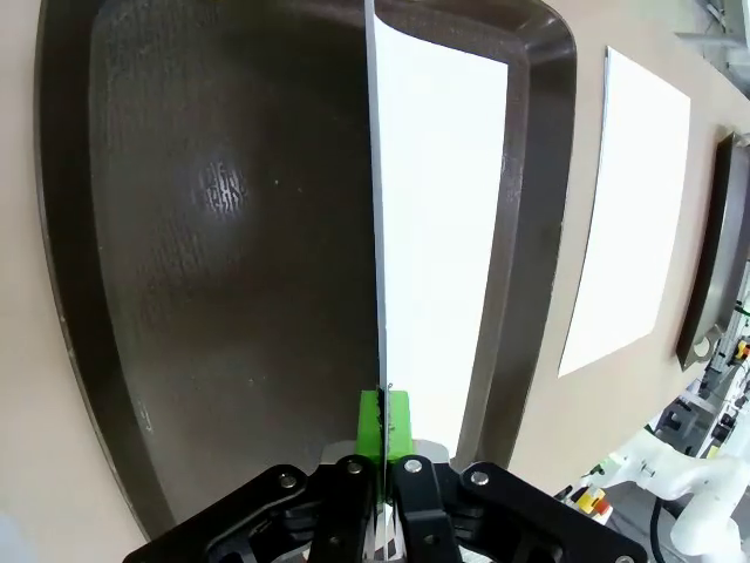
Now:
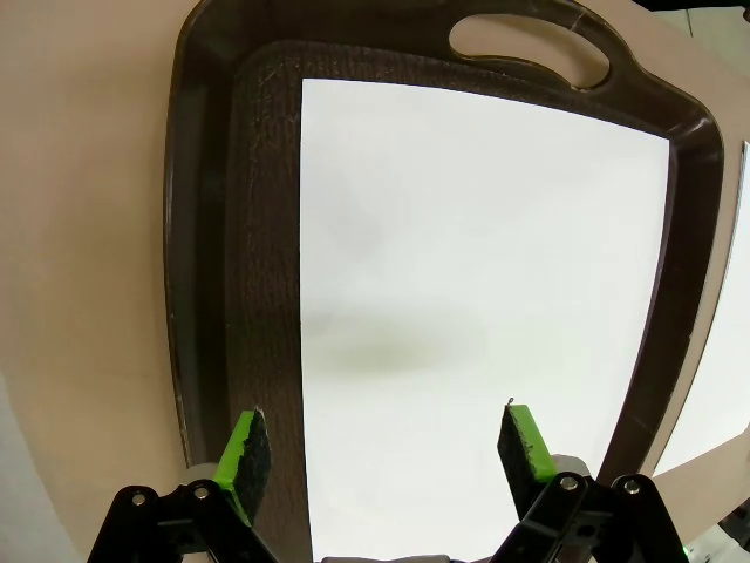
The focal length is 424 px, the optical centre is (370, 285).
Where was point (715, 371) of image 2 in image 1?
[605, 266]
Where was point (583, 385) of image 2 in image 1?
[458, 278]
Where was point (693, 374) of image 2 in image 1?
[580, 269]
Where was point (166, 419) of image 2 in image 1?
[61, 356]
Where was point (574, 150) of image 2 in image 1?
[414, 52]
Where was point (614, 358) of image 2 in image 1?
[487, 250]
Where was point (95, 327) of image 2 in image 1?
out of view
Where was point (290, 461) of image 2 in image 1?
[179, 380]
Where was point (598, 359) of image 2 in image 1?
[469, 251]
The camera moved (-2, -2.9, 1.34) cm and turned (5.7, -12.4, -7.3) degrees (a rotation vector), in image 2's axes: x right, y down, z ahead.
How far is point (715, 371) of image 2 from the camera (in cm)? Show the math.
In image 1: (605, 266)
Lens distortion: too large to triangulate
Depth: about 28.1 cm
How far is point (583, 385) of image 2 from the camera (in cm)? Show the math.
In image 1: (458, 278)
Lens distortion: too large to triangulate
Depth: about 22.8 cm
